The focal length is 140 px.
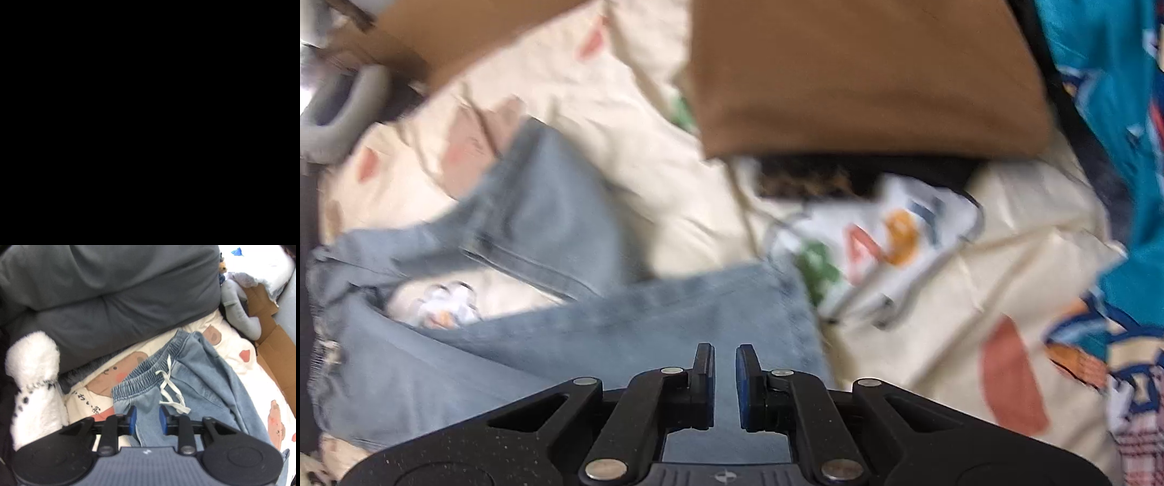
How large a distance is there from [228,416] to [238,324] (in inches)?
15.17

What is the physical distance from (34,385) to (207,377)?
445 millimetres

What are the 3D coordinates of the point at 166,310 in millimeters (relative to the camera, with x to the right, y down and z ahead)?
(61, -186, 439)

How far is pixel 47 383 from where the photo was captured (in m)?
0.213

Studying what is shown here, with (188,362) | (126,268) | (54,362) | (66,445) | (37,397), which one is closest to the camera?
(66,445)

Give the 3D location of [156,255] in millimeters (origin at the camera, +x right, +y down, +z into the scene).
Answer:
(24, -312, 300)

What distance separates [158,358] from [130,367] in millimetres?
91

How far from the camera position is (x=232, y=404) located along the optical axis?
0.363m

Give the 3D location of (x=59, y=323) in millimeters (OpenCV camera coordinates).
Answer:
(-207, -101, 266)

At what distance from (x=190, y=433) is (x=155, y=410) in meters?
0.298

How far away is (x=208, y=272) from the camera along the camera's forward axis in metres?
0.383

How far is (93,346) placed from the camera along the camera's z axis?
0.352 m

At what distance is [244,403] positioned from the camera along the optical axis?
366 mm

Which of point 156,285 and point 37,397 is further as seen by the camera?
point 156,285

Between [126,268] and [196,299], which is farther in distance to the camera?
[196,299]

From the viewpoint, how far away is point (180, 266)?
0.334 meters

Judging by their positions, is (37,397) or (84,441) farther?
(37,397)

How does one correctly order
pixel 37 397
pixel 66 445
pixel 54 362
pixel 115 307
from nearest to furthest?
pixel 66 445
pixel 37 397
pixel 54 362
pixel 115 307

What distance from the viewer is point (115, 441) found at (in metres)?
0.064

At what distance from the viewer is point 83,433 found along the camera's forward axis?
0.070 m

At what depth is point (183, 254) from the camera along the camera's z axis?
1.023 ft

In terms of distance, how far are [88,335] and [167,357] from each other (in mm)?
242

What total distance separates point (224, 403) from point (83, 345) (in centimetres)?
44.1
